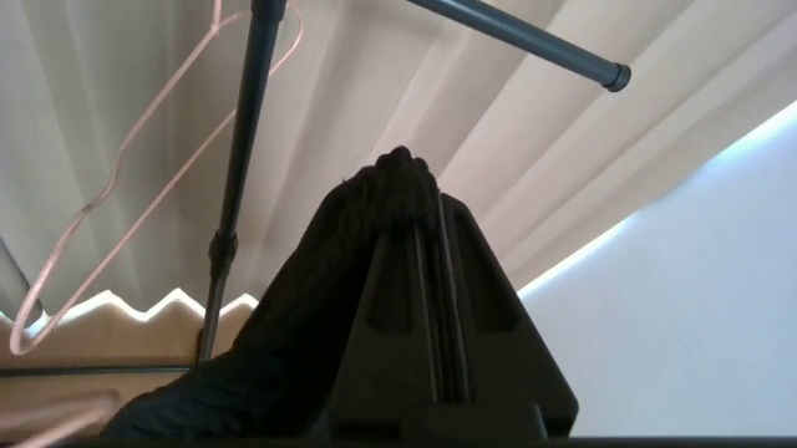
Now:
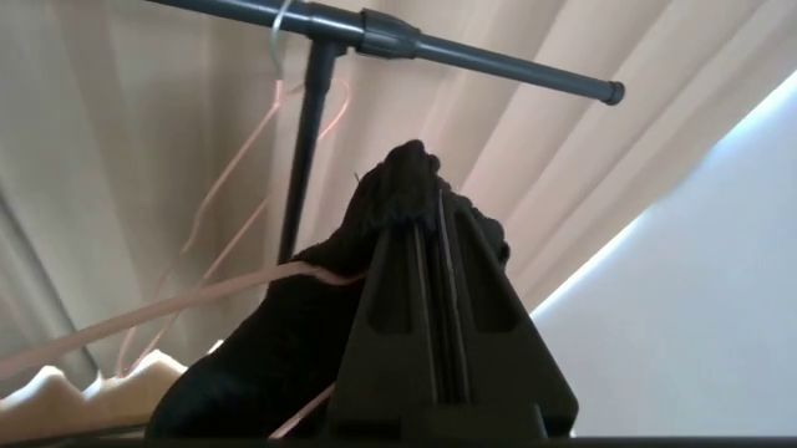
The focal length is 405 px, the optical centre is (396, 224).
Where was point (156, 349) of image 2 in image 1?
[104, 290]
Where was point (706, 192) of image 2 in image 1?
[694, 206]
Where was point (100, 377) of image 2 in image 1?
[40, 313]
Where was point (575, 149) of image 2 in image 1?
[569, 142]
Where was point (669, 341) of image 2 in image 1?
[630, 350]
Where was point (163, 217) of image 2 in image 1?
[111, 151]
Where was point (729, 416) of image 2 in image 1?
[674, 430]
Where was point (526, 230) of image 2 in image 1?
[505, 220]
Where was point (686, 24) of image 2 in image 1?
[710, 19]
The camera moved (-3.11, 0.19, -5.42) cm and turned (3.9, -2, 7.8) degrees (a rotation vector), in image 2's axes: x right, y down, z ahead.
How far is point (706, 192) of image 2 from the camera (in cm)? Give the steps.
In image 1: (694, 206)
Lens distortion: small
Corrected for the turn = (694, 206) rotated by (-3.9, 2, -7.8) degrees = (712, 191)
Shift in x = 712 - 706 = 6 px, too small to triangulate
Depth by eye ≈ 96.9 cm
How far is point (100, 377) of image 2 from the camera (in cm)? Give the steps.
In image 1: (40, 313)
Lens distortion: too large to triangulate
Depth by eye ≈ 111.5 cm
